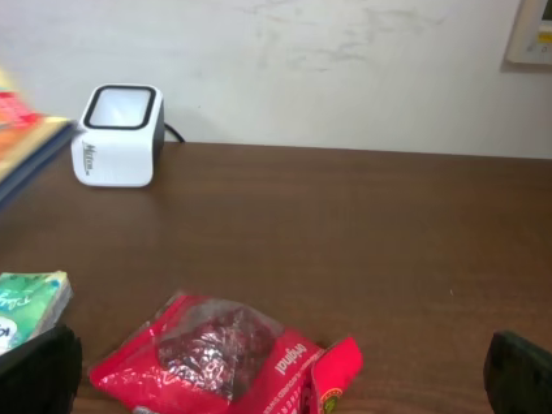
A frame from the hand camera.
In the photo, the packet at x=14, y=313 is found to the left of the gripper.
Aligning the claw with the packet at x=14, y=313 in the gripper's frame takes 18 cm left and 12 cm down.
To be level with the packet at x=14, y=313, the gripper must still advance 15 cm.
